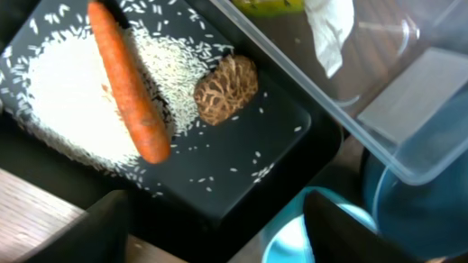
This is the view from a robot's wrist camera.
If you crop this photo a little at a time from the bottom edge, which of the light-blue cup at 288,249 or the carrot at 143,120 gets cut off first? the light-blue cup
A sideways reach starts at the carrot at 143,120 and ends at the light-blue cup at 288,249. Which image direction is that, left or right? right
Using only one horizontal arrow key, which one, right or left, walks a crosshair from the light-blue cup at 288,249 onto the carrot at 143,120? left
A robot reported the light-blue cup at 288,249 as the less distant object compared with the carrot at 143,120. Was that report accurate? no
